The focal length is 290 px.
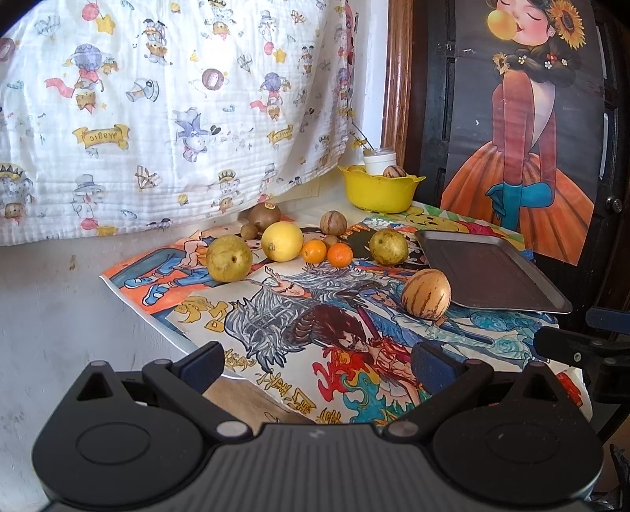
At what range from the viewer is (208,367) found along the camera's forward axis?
112 millimetres

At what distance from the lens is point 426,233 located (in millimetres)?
541

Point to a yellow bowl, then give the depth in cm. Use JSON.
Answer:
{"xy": [380, 191], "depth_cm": 63.6}

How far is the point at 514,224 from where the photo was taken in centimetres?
84.5

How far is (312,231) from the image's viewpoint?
1.739 ft

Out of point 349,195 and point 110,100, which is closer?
point 110,100

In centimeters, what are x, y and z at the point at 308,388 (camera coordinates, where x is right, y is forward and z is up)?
(-0.6, 18.0, -7.5)

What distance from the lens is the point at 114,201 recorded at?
0.28 m

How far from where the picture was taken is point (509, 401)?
0.06m

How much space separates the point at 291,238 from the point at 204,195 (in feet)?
0.46

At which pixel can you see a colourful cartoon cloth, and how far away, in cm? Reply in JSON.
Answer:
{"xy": [299, 299], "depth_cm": 30.1}

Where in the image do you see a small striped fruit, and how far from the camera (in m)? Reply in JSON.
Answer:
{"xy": [333, 222], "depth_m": 0.496}

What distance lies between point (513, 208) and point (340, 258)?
816 millimetres

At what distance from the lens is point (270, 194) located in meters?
0.53

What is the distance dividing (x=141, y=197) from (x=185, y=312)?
17.5 centimetres

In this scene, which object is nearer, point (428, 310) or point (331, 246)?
point (428, 310)

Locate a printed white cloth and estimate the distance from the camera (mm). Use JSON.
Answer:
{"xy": [157, 117], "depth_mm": 280}

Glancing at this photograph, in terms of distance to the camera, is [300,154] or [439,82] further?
[439,82]

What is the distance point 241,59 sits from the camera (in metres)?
0.33

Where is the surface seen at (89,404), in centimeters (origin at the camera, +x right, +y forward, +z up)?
(-6.1, 5.5, -3.5)

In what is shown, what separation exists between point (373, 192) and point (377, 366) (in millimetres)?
503

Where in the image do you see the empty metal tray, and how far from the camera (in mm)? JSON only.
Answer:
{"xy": [488, 271], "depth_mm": 405}

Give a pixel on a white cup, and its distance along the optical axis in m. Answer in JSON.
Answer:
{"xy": [378, 157], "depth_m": 0.627}
